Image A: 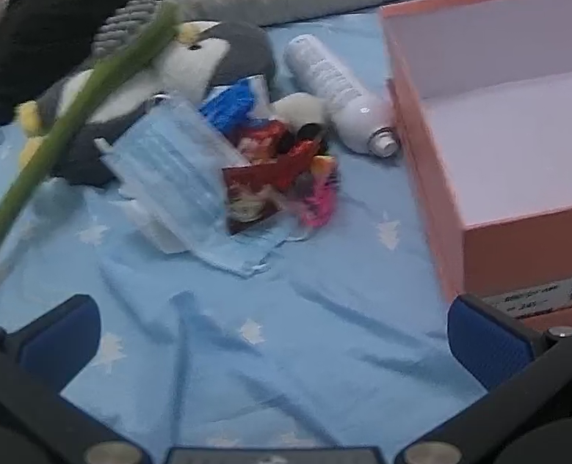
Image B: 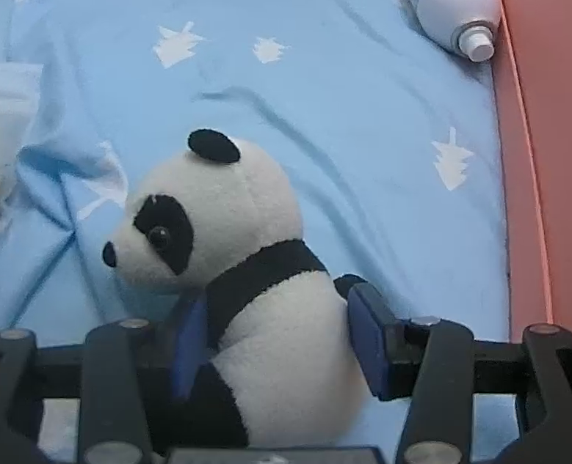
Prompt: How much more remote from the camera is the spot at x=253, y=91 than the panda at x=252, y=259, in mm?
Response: 137 millimetres.

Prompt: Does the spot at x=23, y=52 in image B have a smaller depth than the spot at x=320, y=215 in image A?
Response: Yes.

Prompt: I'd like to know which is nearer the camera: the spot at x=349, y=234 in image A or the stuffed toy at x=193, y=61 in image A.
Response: The spot at x=349, y=234 in image A.

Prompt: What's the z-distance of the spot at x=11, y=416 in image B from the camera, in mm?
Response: 66 millimetres.

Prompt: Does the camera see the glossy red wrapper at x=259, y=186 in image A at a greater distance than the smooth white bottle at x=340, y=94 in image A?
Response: No.

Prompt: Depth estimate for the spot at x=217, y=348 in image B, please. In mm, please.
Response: 132 millimetres.

